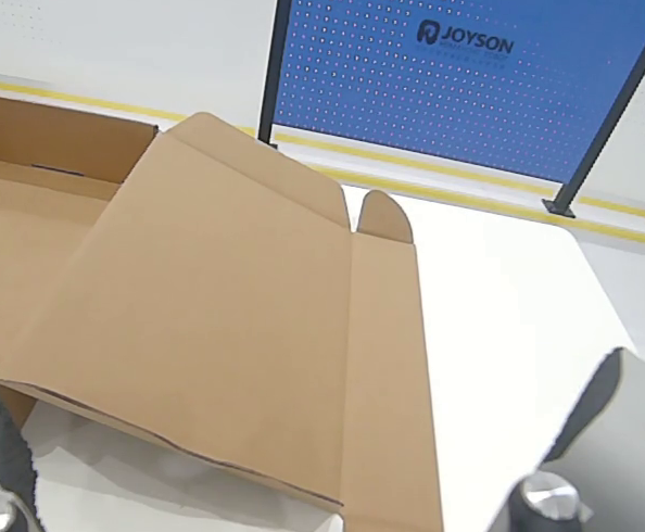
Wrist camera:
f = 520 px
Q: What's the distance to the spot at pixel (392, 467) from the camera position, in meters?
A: 0.321 meters
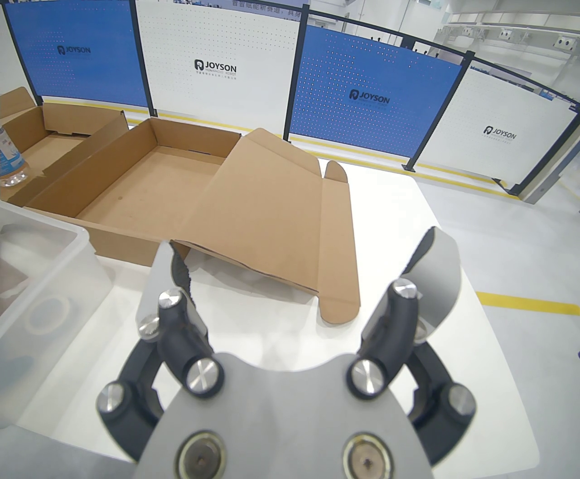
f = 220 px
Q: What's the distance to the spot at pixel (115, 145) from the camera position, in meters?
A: 0.389 meters
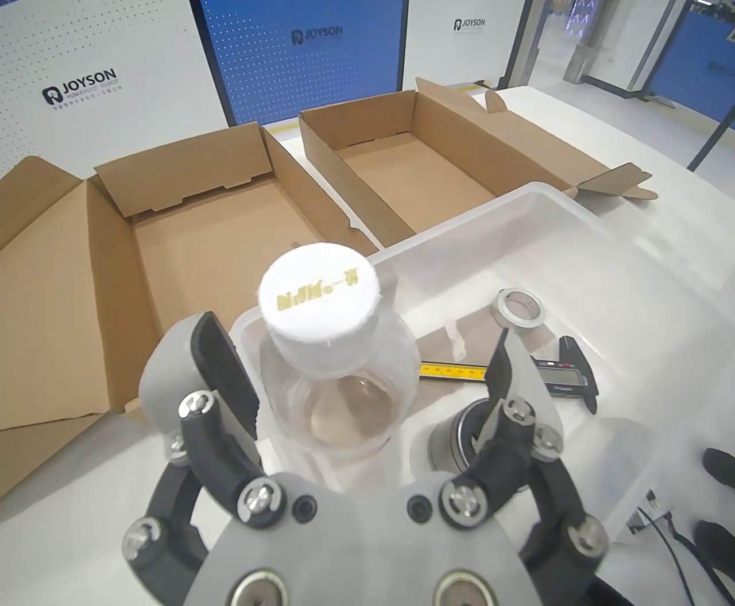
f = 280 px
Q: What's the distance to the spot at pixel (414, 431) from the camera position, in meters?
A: 0.223 meters
